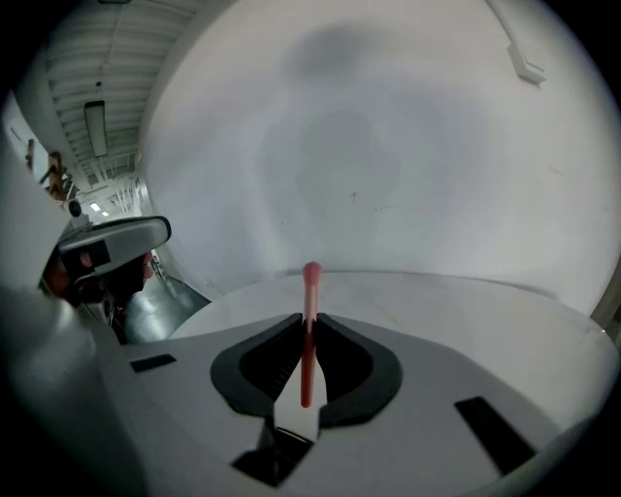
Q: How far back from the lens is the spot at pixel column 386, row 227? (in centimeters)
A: 33.2 centimeters.
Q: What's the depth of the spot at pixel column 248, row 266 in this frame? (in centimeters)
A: 66.9 centimeters.
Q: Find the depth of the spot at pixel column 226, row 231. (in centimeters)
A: 63.9 centimeters.
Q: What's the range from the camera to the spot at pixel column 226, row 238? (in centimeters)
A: 66.2 centimeters.
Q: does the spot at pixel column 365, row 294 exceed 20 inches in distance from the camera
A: No.
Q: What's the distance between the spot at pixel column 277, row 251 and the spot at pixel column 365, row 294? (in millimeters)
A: 340 millimeters.
